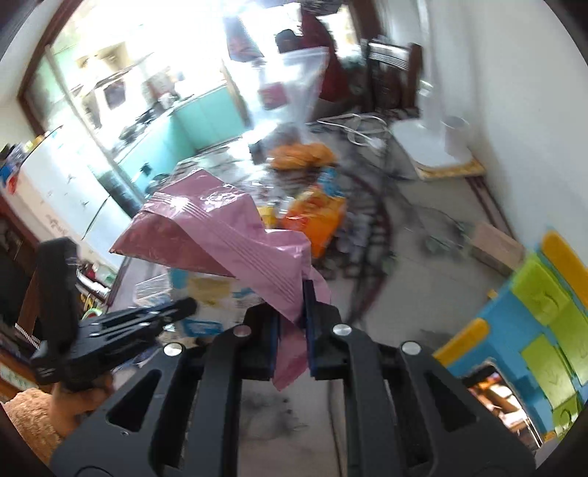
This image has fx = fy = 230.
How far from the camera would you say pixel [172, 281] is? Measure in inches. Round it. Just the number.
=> 8
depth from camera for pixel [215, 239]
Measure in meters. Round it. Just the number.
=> 0.09
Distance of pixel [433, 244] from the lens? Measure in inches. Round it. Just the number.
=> 11
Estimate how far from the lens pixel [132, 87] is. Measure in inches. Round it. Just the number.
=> 77
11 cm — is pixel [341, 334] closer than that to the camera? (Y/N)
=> Y
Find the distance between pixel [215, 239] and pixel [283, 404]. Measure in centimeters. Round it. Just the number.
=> 24
